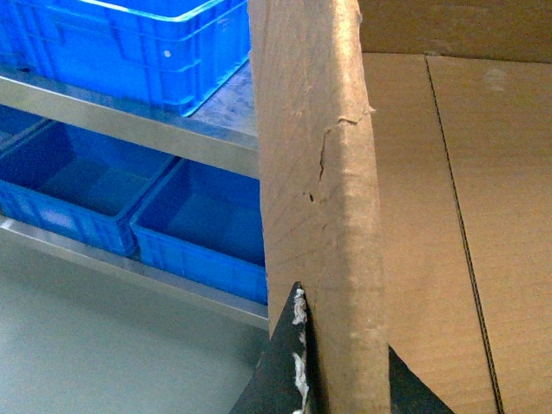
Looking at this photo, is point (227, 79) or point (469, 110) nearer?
point (469, 110)

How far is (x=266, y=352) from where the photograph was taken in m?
0.065

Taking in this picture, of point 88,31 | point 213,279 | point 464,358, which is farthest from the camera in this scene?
point 213,279

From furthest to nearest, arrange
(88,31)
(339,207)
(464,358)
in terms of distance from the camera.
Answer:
(88,31) > (464,358) > (339,207)

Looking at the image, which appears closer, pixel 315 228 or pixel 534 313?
pixel 315 228

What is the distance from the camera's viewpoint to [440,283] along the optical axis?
247 millimetres

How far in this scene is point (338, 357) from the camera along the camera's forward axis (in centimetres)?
6.9

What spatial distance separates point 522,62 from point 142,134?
53.9 cm

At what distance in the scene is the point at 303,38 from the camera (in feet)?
0.268

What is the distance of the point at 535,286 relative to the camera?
0.840 feet

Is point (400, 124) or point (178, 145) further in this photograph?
point (178, 145)

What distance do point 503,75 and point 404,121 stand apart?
0.383 feet

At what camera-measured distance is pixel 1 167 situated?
965mm

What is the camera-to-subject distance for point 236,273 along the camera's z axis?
0.854 metres

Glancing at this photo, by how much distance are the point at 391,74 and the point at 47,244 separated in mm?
1014

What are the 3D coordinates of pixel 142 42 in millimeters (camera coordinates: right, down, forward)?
(-199, -247, 538)

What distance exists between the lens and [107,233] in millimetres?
917

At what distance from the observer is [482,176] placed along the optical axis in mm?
281

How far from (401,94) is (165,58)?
0.392 m

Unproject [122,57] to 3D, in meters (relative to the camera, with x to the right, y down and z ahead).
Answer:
(-0.240, -0.235, 0.566)

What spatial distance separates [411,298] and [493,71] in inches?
8.88

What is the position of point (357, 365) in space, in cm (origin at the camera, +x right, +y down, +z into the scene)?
(1.5, 2.9, 6.2)

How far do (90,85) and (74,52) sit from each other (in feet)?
0.184
